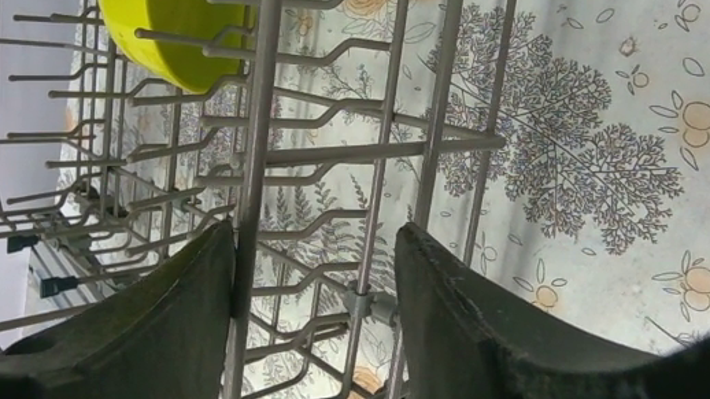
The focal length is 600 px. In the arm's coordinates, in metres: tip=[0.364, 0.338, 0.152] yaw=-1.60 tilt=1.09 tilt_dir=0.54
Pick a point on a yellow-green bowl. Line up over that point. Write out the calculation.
Yellow-green bowl: at (144, 7)
Spot straight below the gripper: (569, 193)
Gap right in the image ≈ -0.146 m
Gap up in the image ≈ 0.085 m
Image right, in the arm's axes = (cos(yaw), sin(yaw)) = (cos(-1.60), sin(-1.60)) = (-0.029, -1.000)
Image up, in the arm's axes = (-sin(yaw), cos(yaw)) = (1.000, -0.029)
Move = gap right × image right + gap up × image up = -0.146 × (-0.029, -1.000) + 0.085 × (1.000, -0.029) = (0.089, 0.144) m
Target = tip + move = (0.364, 0.338) + (0.089, 0.144) = (0.453, 0.482) m
Distance to move = √(0.089² + 0.144²) = 0.169 m
Lined up before moving (within 0.02 m)? 0.169 ≥ 0.02, so no
